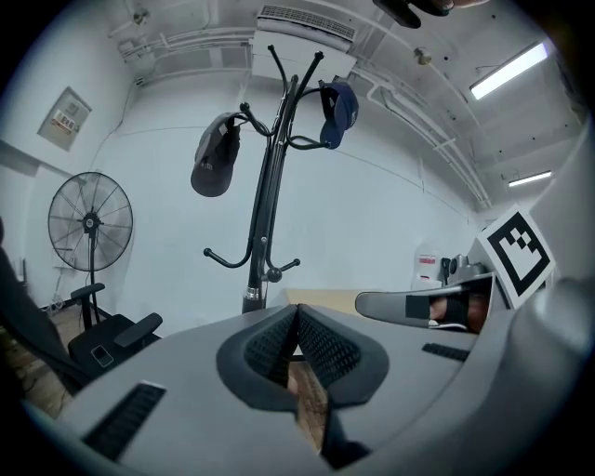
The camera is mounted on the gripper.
Guess how far the spot at (310,184) is from the lens.
=> 51.1 inches
The spot at (257,210) nearer to the lens than the spot at (284,209)? (Y/N)
=> Y
Of the two, the spot at (297,158) and the dark cap at (214,153), which is closest to the camera?
=> the dark cap at (214,153)
